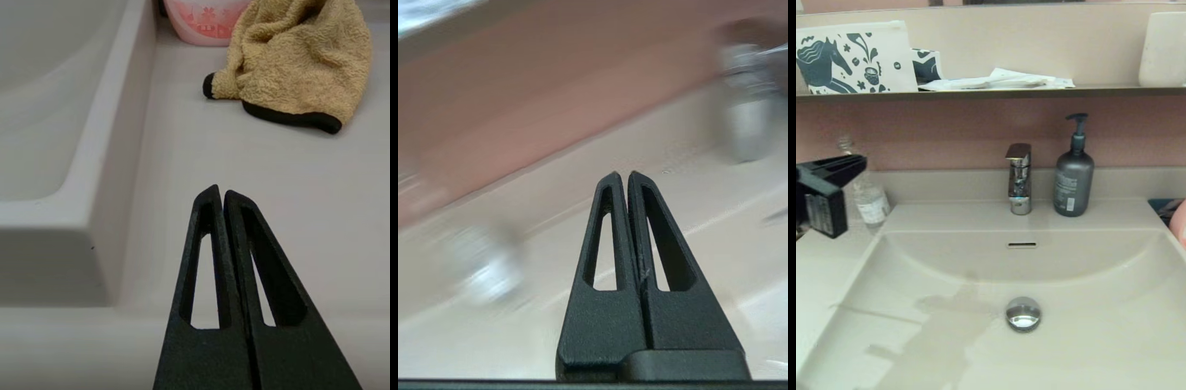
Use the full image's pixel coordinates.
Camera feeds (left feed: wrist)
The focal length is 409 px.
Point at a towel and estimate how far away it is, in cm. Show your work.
Pixel: (296, 56)
Endpoints: (234, 27), (367, 78)
Size in the image = sqrt((367 - 234)^2 + (78 - 27)^2) = 142 px
Actual size: about 12.2 cm
Distance = focal length * actual size / size in the image = 409 * 12.2 / 142 = 35.1 cm
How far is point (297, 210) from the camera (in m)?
0.249
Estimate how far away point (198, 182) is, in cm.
26.6
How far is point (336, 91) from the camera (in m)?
0.316
